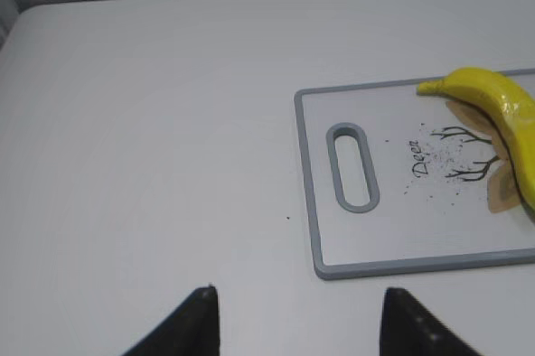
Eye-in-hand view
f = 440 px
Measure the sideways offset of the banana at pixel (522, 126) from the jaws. Right: 20.6 cm
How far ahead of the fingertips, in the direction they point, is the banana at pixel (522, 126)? 30.6 cm
